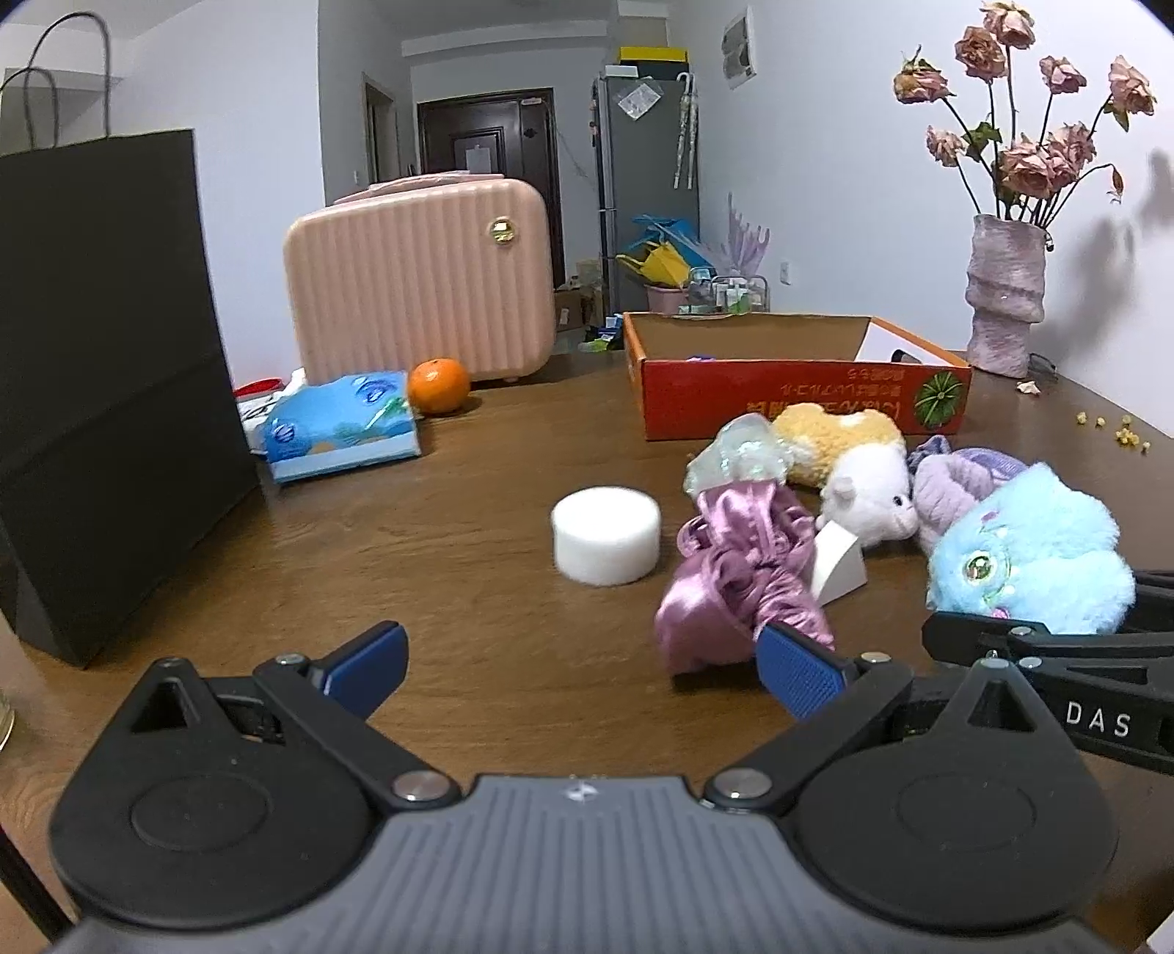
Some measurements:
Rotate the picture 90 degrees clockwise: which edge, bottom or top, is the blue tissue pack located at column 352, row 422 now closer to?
top
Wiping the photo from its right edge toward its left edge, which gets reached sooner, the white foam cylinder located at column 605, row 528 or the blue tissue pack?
the white foam cylinder
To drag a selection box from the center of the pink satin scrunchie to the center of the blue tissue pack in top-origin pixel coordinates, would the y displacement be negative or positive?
negative
